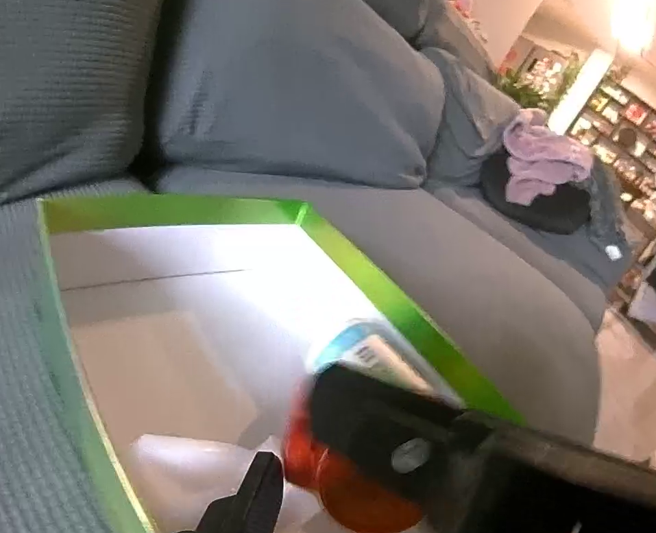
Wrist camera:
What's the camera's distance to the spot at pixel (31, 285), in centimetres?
23.5
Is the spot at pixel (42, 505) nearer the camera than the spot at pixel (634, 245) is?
Yes.
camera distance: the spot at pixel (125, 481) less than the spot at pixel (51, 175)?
Yes.
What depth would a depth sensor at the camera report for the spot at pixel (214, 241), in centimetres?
29.4
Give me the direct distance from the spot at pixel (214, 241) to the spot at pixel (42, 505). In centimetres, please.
20.4
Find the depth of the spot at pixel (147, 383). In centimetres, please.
21.0
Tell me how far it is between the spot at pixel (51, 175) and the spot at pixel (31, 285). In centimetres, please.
13.8
